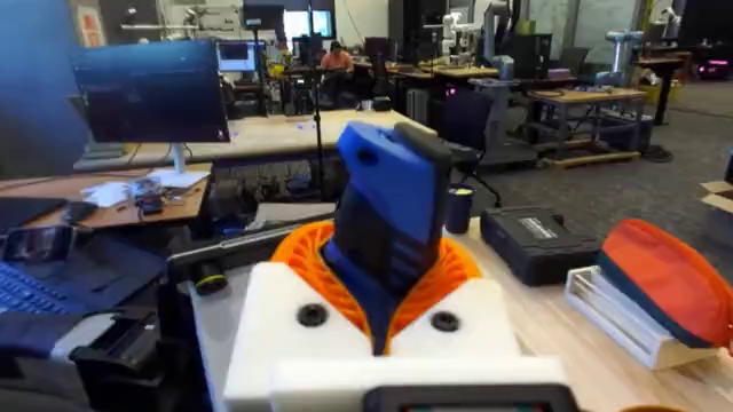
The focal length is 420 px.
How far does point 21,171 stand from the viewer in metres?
2.447

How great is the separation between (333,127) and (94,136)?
1.222m

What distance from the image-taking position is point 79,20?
2394 millimetres

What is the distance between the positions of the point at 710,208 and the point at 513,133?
79.69 inches

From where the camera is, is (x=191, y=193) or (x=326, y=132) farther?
(x=326, y=132)

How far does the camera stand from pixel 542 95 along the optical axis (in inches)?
155.84

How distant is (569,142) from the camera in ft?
14.497

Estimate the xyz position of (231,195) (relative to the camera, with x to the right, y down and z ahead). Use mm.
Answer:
(-933, -36, 2806)

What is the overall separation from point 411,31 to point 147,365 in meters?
5.349

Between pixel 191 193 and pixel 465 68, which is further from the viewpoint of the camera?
pixel 465 68

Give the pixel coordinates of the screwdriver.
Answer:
(389, 206)

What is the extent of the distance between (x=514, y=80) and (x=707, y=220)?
1929 millimetres

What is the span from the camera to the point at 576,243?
2.602ft

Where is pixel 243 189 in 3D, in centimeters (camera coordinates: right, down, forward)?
(-88.2, -7.6, 289.1)

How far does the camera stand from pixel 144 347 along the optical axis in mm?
346

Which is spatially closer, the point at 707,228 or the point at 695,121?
the point at 707,228

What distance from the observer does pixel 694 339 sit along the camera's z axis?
1.762 ft

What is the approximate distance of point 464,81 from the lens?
4084mm
